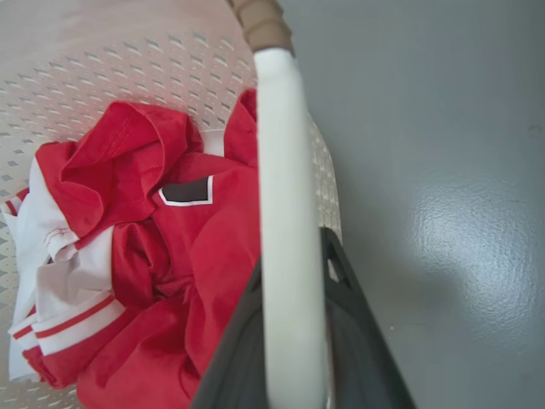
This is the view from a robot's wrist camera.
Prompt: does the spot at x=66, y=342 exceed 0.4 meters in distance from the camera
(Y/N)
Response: N.

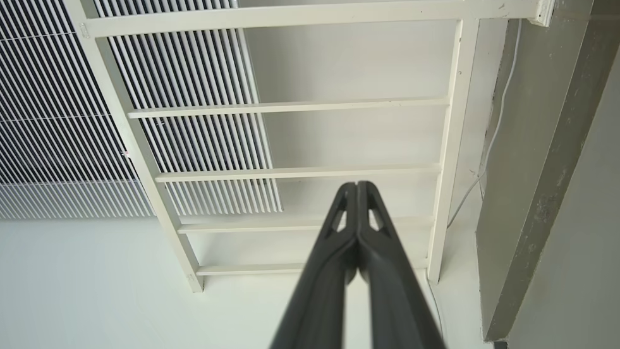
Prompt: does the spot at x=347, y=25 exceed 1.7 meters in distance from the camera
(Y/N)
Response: N.

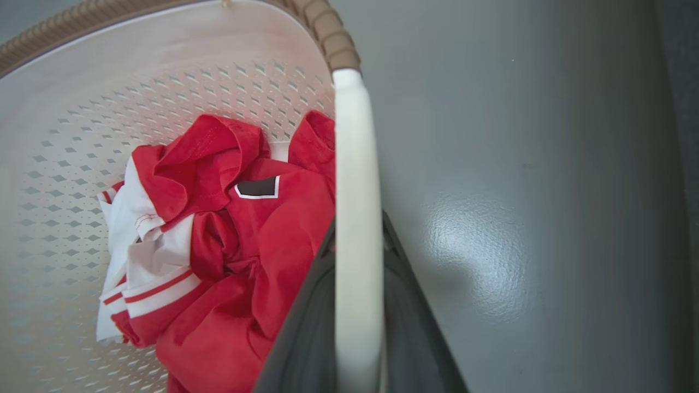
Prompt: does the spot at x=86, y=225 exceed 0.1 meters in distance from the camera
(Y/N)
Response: Y.

